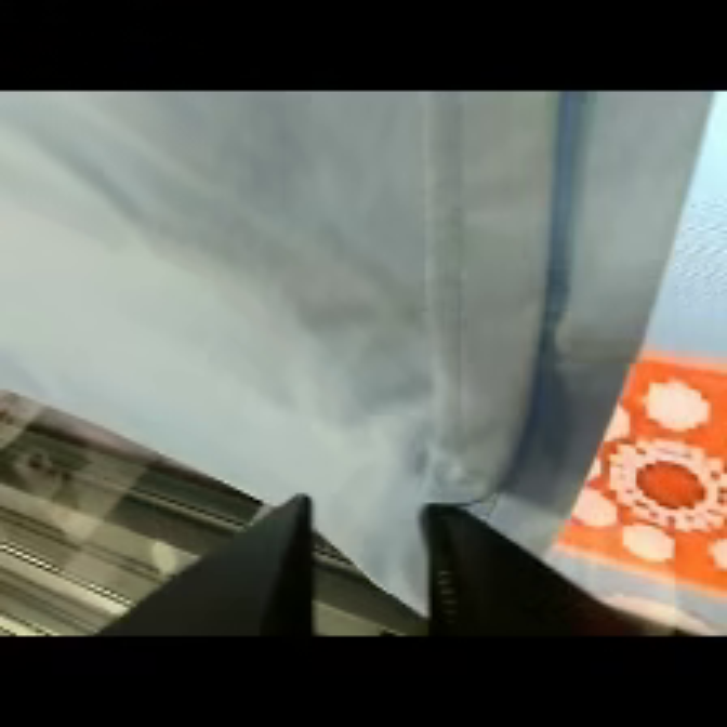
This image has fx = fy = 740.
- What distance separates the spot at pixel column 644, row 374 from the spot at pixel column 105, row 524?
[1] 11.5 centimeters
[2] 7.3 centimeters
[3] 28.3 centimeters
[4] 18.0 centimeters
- 3
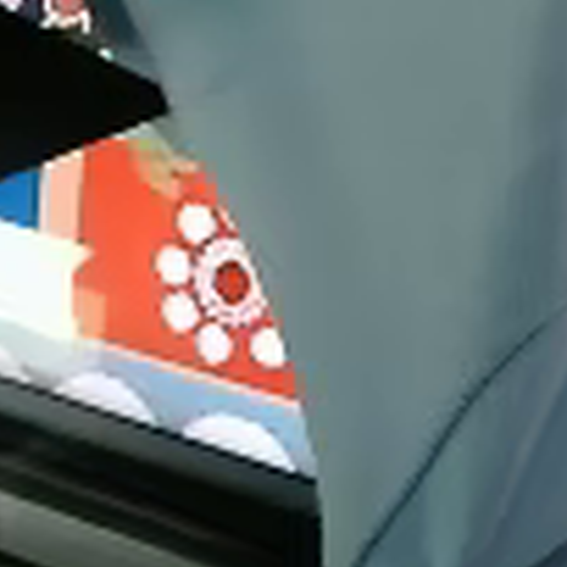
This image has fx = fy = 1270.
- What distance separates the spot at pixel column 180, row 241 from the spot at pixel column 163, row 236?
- 0.7 centimeters
